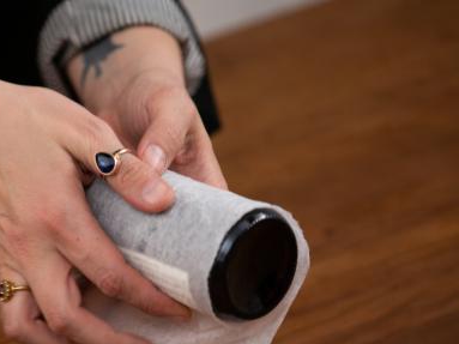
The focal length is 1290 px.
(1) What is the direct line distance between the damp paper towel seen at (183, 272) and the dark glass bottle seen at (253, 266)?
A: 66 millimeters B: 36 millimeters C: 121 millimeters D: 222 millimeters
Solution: B
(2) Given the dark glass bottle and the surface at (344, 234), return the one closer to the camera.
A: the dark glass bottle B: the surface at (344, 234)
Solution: A
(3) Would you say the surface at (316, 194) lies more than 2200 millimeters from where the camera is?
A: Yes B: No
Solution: B
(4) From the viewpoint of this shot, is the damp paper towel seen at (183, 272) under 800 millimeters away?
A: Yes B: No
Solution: A
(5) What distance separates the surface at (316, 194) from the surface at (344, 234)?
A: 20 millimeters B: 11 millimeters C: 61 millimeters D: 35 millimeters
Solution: C
